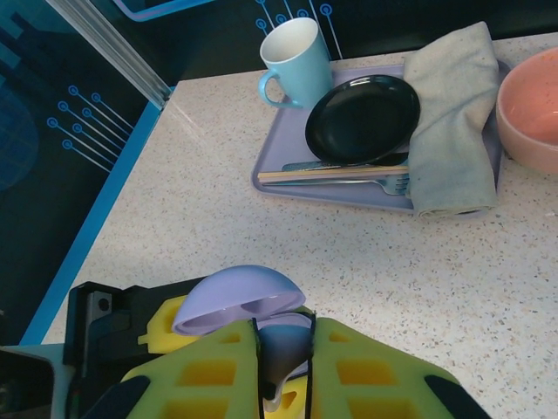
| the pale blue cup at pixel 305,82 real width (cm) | 8.9 |
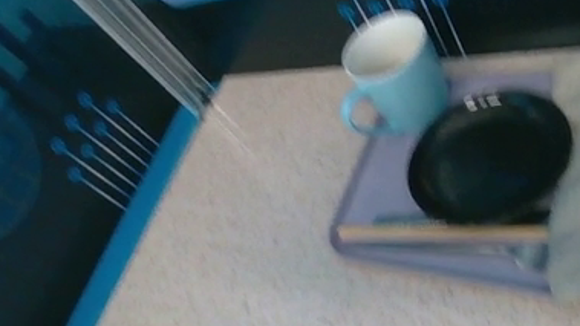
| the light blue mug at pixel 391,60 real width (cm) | 9.1 |
